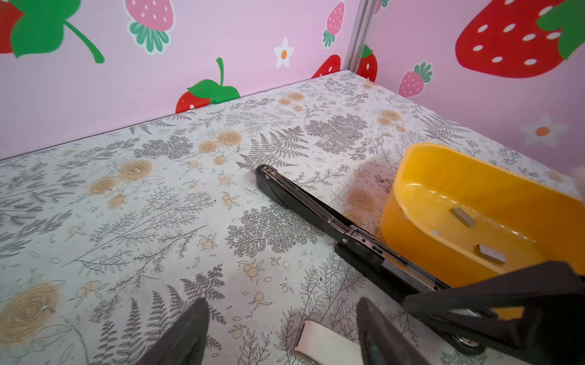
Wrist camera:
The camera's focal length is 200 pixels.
[request] distance camera point [79, 272]
[reply] 20.3cm
[request] Give me the direct distance from point [521, 118] to point [278, 297].
[reply] 61.5cm
[request] is point [521, 118] behind point [403, 272] depth-wise
[reply] Yep
[request] Which of the two, point [321, 178] or point [278, 297], is further from the camera?
[reply] Point [321, 178]
[request] Has point [308, 267] got more than 51cm of space between it and the camera?
[reply] Nope
[request] How far away from the viewer does point [211, 252] sit?
[reply] 22.8cm
